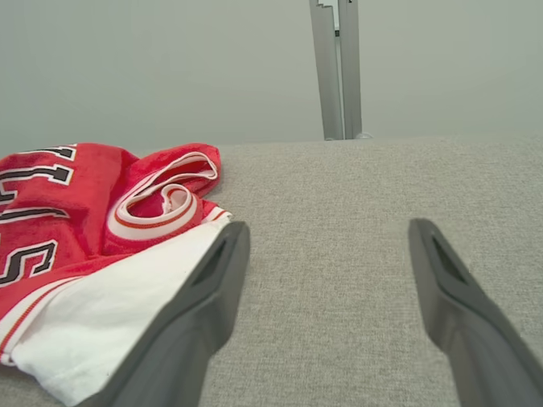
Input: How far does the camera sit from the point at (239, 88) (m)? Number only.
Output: 0.741
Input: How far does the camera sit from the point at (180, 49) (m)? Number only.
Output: 0.725
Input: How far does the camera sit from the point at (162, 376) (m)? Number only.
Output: 0.067
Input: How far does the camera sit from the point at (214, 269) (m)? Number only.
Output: 0.092
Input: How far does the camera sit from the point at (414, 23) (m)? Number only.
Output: 0.616
